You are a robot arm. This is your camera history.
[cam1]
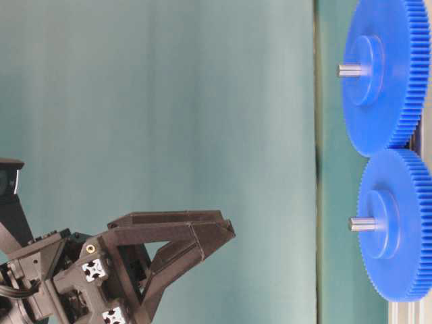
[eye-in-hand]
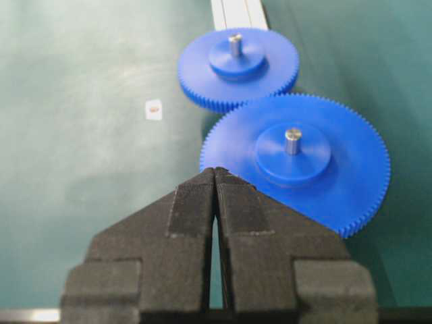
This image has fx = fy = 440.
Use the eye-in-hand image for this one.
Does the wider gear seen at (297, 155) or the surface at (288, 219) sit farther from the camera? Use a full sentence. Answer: Between the surface at (288, 219) and the wider gear seen at (297, 155), the one that lies farther from the camera is the wider gear seen at (297, 155).
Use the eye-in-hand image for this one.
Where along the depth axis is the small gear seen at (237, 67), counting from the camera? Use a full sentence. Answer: The image puts the small gear seen at (237, 67) at a depth of 42.0 centimeters.
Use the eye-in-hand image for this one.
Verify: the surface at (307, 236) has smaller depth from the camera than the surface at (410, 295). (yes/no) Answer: yes
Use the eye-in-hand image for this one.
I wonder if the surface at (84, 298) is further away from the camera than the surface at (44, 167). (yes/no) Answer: no
